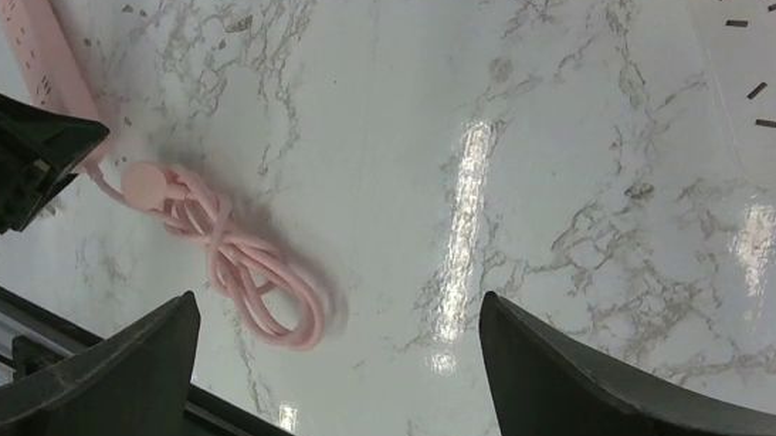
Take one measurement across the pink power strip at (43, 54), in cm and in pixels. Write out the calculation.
Actual span ≈ 4.6 cm
Opposite edges: (19, 67), (67, 43)
Span in pixels = √((67 - 19)² + (67 - 43)²) = 54 px
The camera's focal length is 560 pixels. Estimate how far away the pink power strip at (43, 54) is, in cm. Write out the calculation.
Depth = focal length × actual span / span in pixels = 560 × 4.6 / 54 = 47.7 cm
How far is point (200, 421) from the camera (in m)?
0.487
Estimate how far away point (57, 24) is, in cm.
49.3
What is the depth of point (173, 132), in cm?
44.9
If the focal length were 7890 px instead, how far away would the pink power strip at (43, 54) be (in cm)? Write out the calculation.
Depth = focal length × actual span / span in pixels = 7890 × 4.6 / 54 = 672.1 cm
